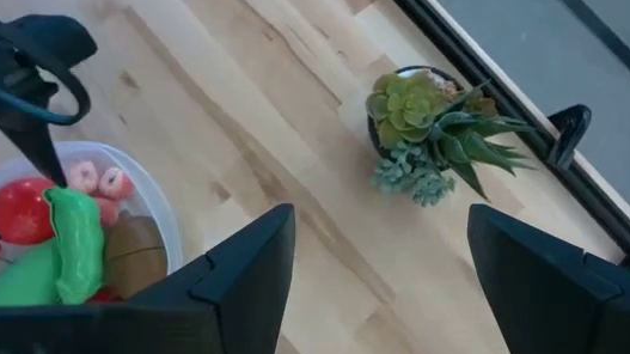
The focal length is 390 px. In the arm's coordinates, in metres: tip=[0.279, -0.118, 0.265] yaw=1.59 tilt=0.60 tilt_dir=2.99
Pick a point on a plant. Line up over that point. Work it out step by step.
Plant: at (435, 130)
Where the gripper would land: (333, 238)
Gap right in the image ≈ 0.078 m
Gap up in the image ≈ 0.087 m
Image right, in the arm's axes = (cos(yaw), sin(yaw)) = (cos(1.59), sin(1.59)) = (-0.019, 1.000)
Image up, in the arm's axes = (-sin(yaw), cos(yaw)) = (-1.000, -0.019)
Move = gap right × image right + gap up × image up = 0.078 × (-0.019, 1.000) + 0.087 × (-1.000, -0.019) = (-0.088, 0.076) m
New position = tip + move = (0.279, -0.118) + (-0.088, 0.076) = (0.191, -0.042) m
Distance to move = √((-0.088)² + 0.076²) = 0.116 m
Lined up before the move (within 0.02 m)? 0.116 ≥ 0.02, so no
